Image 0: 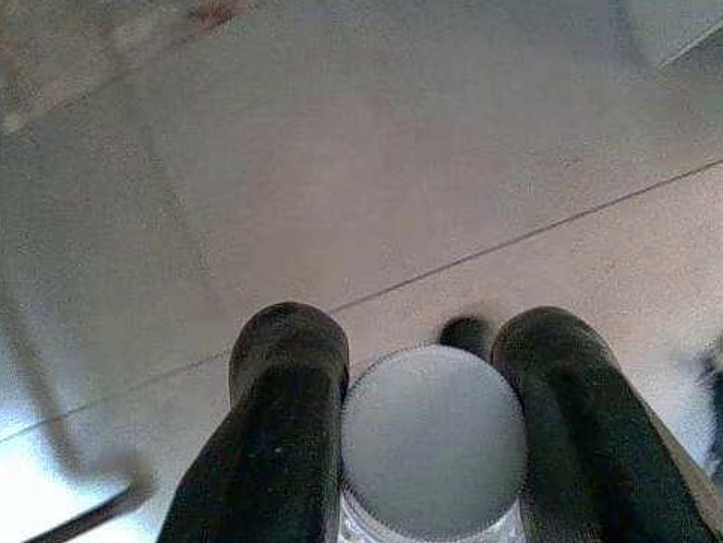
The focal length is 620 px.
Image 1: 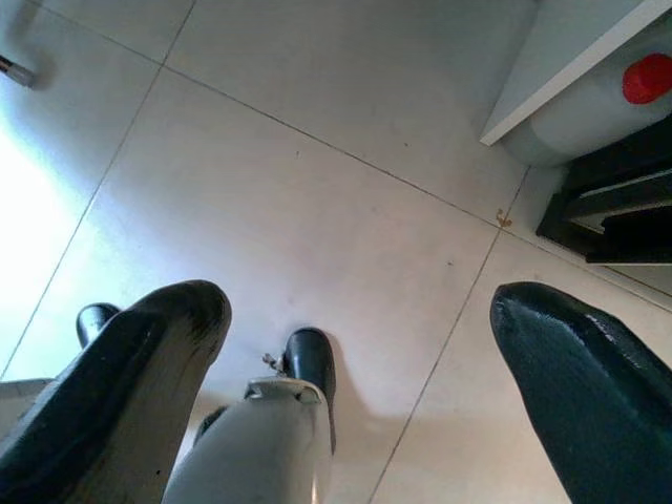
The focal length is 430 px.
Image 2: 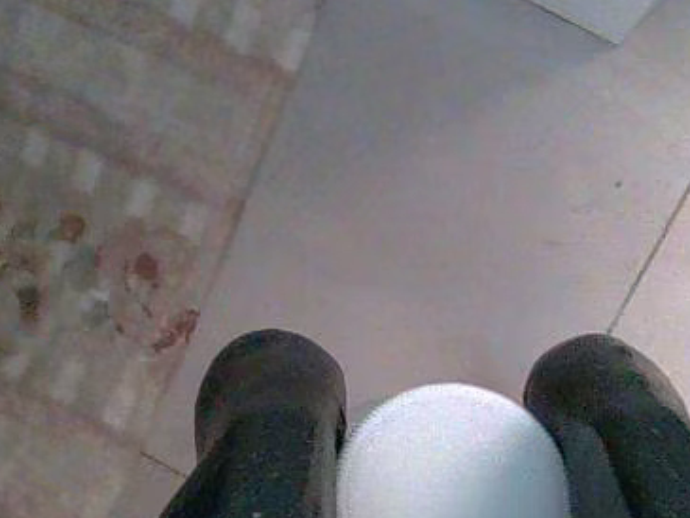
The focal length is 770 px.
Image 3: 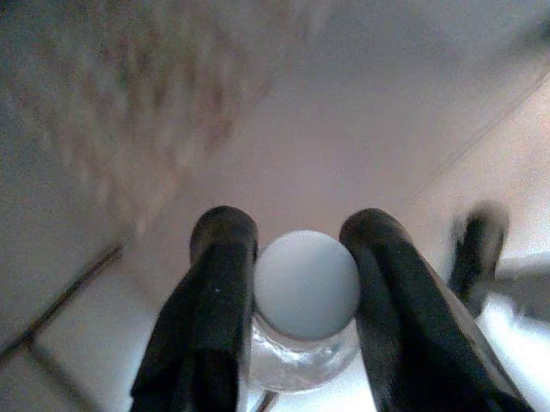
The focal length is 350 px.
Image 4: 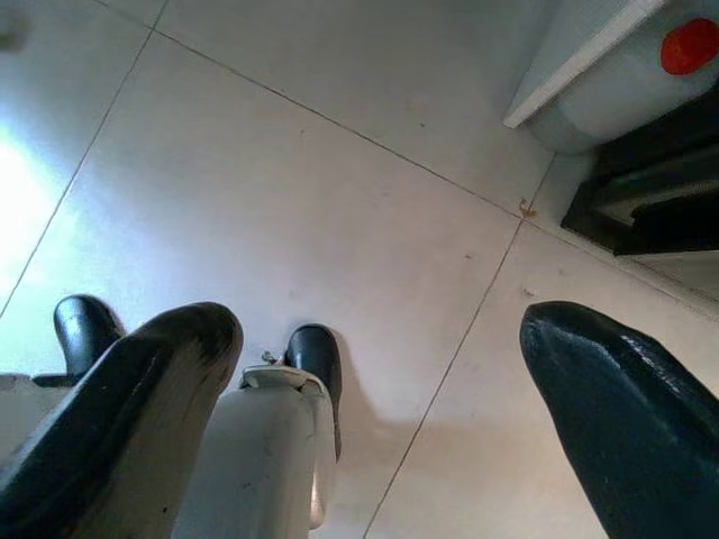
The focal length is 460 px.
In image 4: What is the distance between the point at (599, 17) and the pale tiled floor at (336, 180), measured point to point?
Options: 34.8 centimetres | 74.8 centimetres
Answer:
34.8 centimetres
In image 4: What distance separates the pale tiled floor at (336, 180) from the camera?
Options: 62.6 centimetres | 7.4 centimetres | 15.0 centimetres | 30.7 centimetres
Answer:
62.6 centimetres
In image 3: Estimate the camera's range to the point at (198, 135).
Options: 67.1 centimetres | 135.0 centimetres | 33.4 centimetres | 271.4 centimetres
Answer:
67.1 centimetres
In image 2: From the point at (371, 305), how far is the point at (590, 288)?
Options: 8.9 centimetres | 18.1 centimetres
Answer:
18.1 centimetres
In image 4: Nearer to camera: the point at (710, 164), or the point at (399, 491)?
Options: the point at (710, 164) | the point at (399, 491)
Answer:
the point at (710, 164)
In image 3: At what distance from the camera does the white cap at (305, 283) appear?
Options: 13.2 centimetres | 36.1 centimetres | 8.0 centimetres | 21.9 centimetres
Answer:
8.0 centimetres
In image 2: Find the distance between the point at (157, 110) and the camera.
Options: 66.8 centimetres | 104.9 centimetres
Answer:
66.8 centimetres
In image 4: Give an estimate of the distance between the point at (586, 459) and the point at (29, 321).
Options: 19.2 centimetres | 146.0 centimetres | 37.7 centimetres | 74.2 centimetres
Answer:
74.2 centimetres
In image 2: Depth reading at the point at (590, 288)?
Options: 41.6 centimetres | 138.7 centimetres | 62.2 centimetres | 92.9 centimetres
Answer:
62.2 centimetres
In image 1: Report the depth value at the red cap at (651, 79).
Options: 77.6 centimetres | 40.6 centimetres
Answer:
40.6 centimetres
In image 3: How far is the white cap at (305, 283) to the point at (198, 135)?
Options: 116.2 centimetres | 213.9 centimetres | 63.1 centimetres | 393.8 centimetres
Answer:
63.1 centimetres
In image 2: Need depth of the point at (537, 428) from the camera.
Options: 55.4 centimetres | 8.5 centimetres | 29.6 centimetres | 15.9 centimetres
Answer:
8.5 centimetres
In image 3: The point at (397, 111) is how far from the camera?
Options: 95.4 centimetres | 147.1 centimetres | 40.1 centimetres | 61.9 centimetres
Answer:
61.9 centimetres
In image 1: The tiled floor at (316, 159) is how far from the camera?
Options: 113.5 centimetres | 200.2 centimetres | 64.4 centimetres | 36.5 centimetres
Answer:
64.4 centimetres
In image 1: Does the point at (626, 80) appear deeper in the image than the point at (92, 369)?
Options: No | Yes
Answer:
Yes
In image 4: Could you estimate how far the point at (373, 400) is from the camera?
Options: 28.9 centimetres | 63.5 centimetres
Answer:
63.5 centimetres
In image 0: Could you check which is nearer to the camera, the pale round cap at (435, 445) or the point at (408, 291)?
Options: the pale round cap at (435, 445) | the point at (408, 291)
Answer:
the pale round cap at (435, 445)
